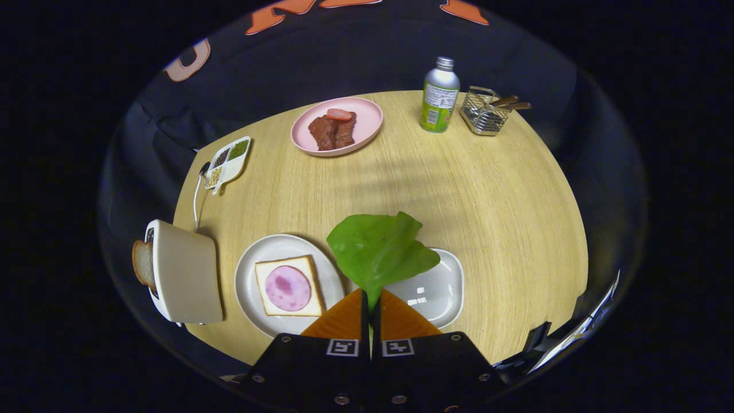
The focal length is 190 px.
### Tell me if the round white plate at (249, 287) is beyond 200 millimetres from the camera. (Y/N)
Y

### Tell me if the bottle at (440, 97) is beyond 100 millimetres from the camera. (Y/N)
Y

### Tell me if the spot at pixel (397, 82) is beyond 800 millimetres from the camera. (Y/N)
N

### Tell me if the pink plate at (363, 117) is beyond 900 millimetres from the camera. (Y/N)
N

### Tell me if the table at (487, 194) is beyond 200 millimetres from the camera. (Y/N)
Y

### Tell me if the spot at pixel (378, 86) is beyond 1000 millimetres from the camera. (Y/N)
N

